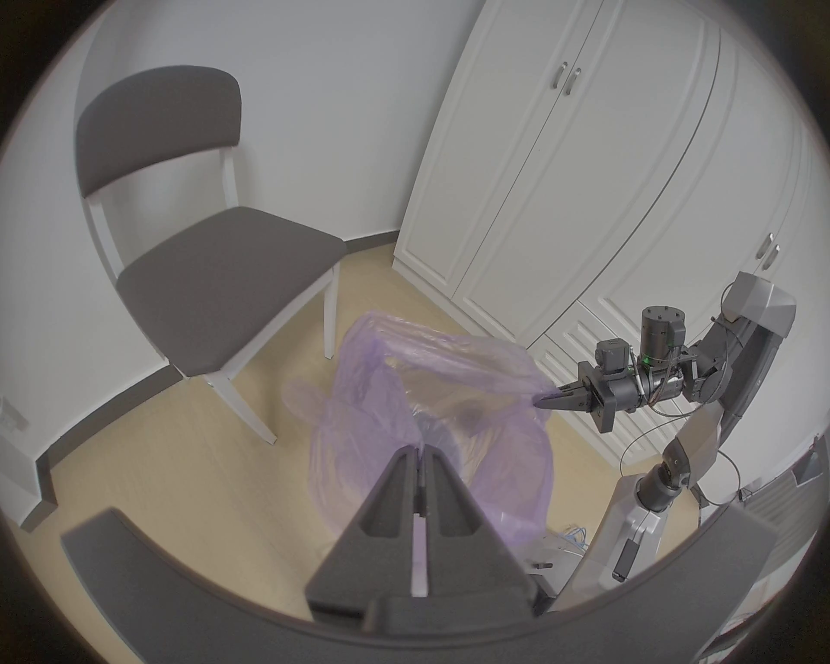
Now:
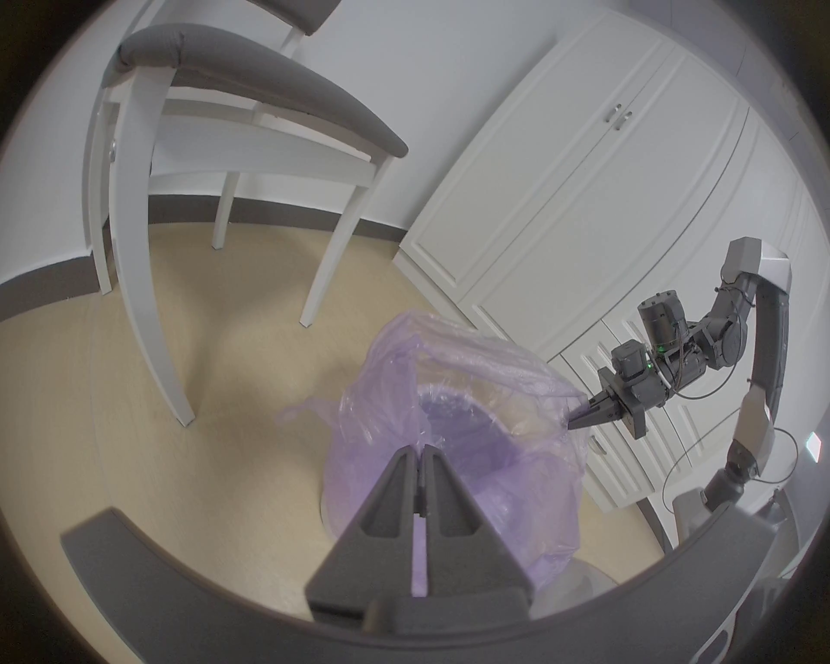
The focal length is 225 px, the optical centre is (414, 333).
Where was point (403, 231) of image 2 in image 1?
[396, 235]
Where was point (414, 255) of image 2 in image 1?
[407, 261]
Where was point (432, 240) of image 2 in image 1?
[418, 245]
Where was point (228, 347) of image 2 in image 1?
[282, 388]
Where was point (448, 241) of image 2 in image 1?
[431, 245]
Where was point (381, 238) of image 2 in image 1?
[377, 245]
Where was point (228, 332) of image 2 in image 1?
[279, 378]
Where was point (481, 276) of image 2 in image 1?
[465, 272]
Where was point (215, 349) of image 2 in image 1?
[275, 392]
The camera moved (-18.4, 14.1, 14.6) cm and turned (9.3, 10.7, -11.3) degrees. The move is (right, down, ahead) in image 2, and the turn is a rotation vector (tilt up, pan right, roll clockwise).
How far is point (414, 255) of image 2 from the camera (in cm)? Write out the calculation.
Match in image 1: (407, 261)
Lens distortion: small
With the camera's turn undone = (407, 261) rotated by (-9.3, -10.7, 11.3) degrees = (376, 294)
Disparity in y = 294 - 255 = 39 px
Pixels from centre = 294 - 333 = -39 px
Depth = (focal length × move down - pixels from centre × move ahead) / disparity = (225 × 14.1 - (-39) × 14.6) / 39 = (3172.5 - (-569.4)) / 39 = 3741.9 / 39 = 95.9 cm
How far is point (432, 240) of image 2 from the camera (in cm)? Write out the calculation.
Match in image 1: (418, 245)
Lens distortion: small
With the camera's turn undone = (418, 245) rotated by (-9.3, -10.7, 11.3) degrees = (390, 283)
Disparity in y = 283 - 240 = 43 px
Pixels from centre = 283 - 333 = -50 px
Depth = (focal length × move down - pixels from centre × move ahead) / disparity = (225 × 14.1 - (-50) × 14.6) / 43 = (3172.5 - (-730)) / 43 = 3902.5 / 43 = 90.8 cm
